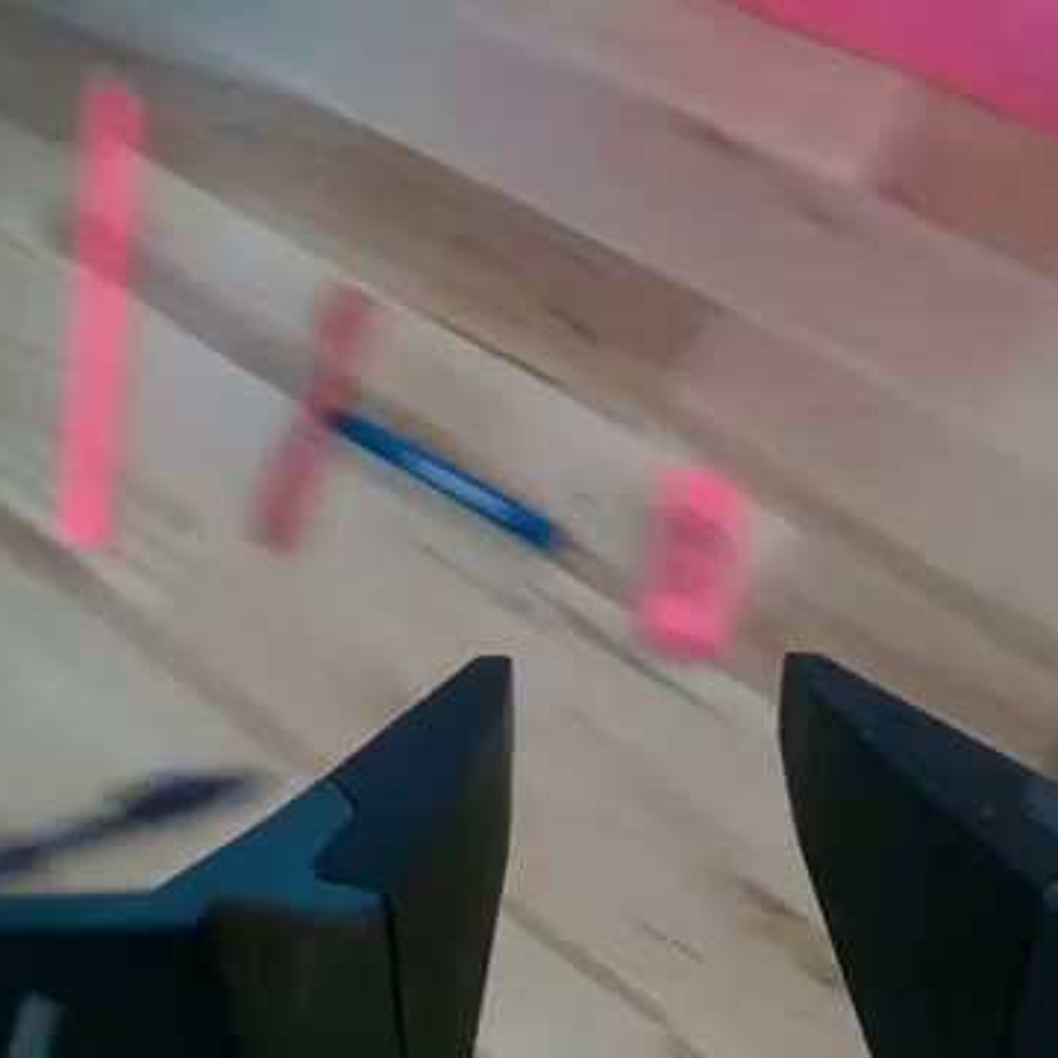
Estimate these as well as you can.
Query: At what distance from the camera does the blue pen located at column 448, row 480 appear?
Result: 287 millimetres.
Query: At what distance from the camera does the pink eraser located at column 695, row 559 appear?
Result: 267 millimetres.
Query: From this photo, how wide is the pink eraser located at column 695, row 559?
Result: 28 millimetres.
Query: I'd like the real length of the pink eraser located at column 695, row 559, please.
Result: 53 millimetres.
